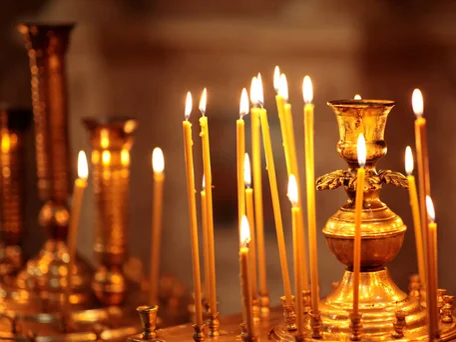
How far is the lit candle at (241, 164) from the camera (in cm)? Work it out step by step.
Edge pixels: (244, 87), (238, 222)
True size ≈ 12.0 cm
Size in pixels = √((244 - 238)² + (222 - 87)²) = 135 px
Focal length ≈ 1980 px
Distance from the camera = focal length × true size / size in pixels = 1980 × 12.0 / 135 = 176.0 cm
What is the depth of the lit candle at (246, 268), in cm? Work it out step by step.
Edge pixels: (244, 214), (248, 336)
True size ≈ 10.2 cm
Size in pixels = √((248 - 244)² + (336 - 214)²) = 122 px
Distance from the camera = focal length × true size / size in pixels = 1980 × 10.2 / 122 = 165.5 cm
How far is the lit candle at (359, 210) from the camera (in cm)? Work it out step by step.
Edge pixels: (361, 133), (356, 315)
True size ≈ 15.6 cm
Size in pixels = √((361 - 356)² + (315 - 133)²) = 182 px
Distance from the camera = focal length × true size / size in pixels = 1980 × 15.6 / 182 = 169.7 cm
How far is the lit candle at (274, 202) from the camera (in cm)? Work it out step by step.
Edge pixels: (257, 75), (289, 302)
True size ≈ 20.9 cm
Size in pixels = √((289 - 257)² + (302 - 75)²) = 229 px
Distance from the camera = focal length × true size / size in pixels = 1980 × 20.9 / 229 = 180.7 cm
